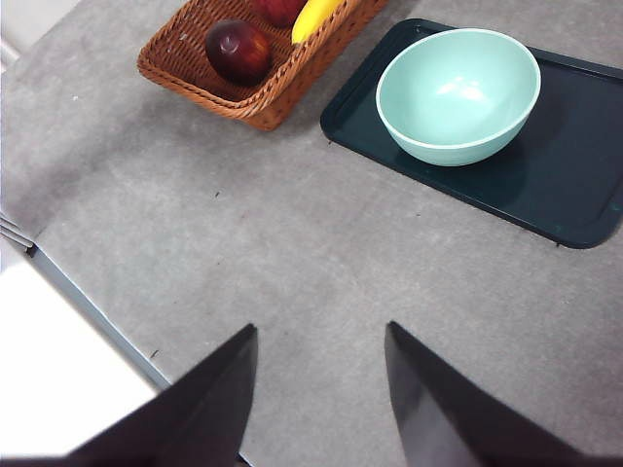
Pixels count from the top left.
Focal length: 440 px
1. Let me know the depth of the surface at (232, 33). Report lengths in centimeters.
43.4 cm.
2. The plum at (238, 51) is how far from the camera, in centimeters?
43.6 cm.
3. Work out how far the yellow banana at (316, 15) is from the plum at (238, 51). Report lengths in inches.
3.3 in.
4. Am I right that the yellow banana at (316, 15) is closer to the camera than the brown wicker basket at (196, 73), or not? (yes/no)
Yes.
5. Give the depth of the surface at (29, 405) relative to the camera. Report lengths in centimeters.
38.2 cm.
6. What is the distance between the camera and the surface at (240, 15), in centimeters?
52.4 cm.
